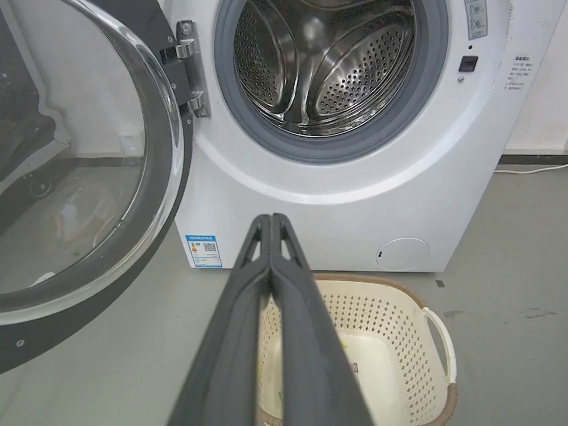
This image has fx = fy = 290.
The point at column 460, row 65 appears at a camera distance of 41 cm.
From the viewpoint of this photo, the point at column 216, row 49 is 41 cm away.
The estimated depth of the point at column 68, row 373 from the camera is 55 cm.
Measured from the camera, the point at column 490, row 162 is 48 cm away.
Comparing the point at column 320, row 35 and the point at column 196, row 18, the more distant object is the point at column 320, row 35.
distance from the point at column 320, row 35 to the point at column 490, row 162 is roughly 49 cm
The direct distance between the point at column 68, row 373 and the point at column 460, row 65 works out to 88 cm.
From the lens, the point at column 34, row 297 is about 25 cm away.
